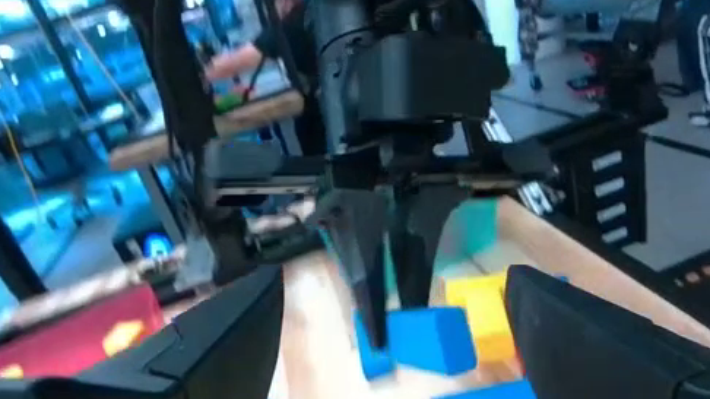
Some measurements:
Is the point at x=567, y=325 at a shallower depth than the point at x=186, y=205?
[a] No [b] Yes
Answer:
b
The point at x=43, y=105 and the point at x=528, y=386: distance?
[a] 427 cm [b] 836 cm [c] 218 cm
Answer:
a
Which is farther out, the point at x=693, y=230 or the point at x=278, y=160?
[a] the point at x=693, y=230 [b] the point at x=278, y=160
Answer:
a
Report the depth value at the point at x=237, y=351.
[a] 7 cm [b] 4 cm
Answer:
a
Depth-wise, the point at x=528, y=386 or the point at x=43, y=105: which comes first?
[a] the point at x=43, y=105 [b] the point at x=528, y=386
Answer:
b
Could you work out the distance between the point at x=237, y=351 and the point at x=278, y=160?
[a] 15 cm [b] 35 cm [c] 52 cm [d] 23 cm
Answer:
a
